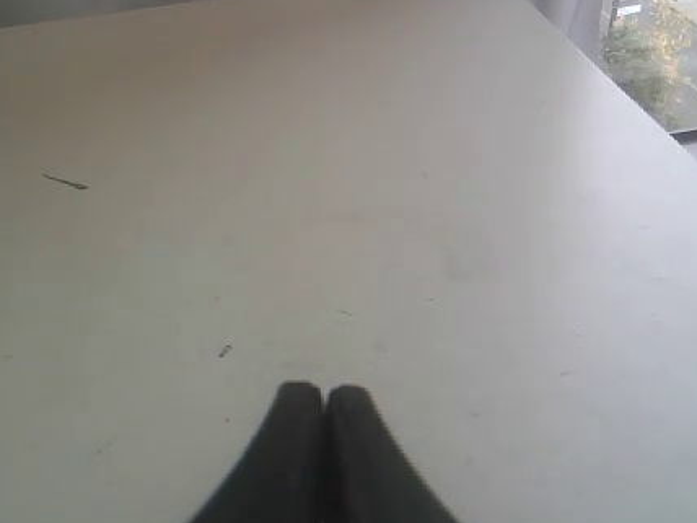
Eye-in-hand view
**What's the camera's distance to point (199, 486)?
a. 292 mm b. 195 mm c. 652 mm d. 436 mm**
a

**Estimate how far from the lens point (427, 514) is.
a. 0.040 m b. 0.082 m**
b

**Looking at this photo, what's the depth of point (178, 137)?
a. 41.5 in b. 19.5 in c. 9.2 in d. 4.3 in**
b

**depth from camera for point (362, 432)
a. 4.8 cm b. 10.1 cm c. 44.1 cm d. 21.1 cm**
b

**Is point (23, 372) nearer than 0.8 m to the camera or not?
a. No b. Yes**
b

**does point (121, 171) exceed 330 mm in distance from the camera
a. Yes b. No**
a

